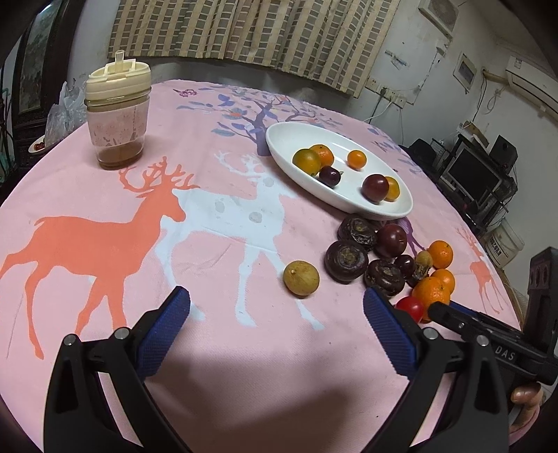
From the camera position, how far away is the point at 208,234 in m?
0.175

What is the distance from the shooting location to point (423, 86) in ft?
3.181

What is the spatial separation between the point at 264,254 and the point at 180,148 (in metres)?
0.193

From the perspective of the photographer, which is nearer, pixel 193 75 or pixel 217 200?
pixel 217 200

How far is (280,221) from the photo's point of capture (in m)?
0.214

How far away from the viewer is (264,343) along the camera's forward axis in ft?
0.414

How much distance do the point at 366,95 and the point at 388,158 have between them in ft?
2.767

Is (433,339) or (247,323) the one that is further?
(247,323)

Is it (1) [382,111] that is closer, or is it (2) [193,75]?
(2) [193,75]

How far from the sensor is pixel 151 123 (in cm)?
28.6

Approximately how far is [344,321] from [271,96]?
0.690 meters

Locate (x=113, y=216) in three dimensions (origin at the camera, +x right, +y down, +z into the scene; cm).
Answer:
(-14.5, -1.1, 15.3)

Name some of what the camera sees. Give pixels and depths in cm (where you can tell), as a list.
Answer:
- white oval plate (275,139)
- pink deer tablecloth (104,227): 14.2 cm
- lidded plastic cup (118,111): 14.9 cm
- yellow-brown longan (300,277): 14.9 cm
- plum (391,238): 20.6 cm

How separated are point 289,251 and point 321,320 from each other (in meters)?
0.067

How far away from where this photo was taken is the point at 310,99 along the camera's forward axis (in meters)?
1.079

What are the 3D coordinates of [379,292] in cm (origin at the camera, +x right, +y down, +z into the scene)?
(5.4, 3.3, 9.8)

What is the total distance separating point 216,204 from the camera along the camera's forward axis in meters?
0.203

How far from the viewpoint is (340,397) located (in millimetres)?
108
